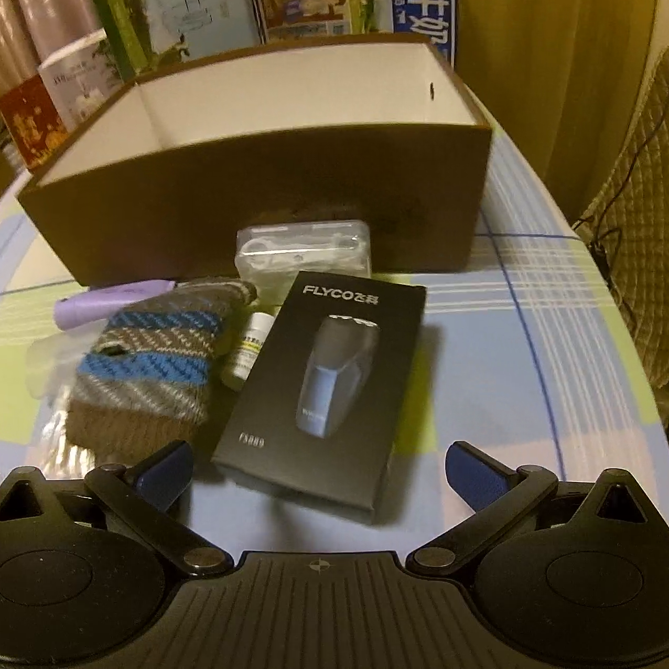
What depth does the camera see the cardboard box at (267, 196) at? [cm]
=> 23.0
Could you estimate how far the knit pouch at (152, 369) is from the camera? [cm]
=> 19.8
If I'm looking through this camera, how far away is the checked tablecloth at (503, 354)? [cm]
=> 23.6
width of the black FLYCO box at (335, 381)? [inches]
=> 3.0
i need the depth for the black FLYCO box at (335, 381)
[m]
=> 0.191
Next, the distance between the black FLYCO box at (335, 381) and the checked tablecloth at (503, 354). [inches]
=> 4.8
